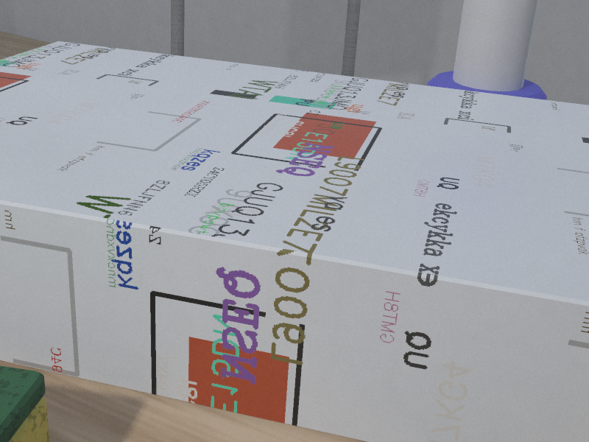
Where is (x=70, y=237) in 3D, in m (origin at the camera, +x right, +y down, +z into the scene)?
(-0.059, 0.004, 0.202)

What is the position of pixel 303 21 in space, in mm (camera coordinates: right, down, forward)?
(38, -820, 3153)

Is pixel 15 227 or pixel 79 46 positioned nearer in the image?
pixel 15 227

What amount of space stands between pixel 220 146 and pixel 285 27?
3.06 meters

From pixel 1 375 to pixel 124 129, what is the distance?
111 millimetres

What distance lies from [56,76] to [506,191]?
19.9 centimetres

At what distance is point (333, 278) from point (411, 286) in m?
0.02

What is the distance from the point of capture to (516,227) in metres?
0.21

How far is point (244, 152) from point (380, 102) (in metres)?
0.09

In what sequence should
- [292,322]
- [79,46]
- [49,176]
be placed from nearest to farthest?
[292,322]
[49,176]
[79,46]

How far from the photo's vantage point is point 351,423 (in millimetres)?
202

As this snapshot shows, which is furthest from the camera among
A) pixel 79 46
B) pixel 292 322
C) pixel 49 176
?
pixel 79 46

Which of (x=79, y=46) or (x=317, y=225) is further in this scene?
(x=79, y=46)

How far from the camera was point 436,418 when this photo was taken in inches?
7.65

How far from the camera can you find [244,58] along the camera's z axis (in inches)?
133.11

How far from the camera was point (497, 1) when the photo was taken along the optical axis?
1.344 feet

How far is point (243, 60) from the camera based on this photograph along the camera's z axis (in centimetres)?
338.6

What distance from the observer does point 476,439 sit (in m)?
0.19

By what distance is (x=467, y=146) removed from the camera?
27.4cm

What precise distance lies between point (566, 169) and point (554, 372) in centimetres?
9.7

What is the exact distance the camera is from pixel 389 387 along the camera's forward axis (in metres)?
0.19

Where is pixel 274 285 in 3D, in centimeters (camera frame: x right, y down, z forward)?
(-0.5, 1.6, 19.2)

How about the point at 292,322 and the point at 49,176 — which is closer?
the point at 292,322
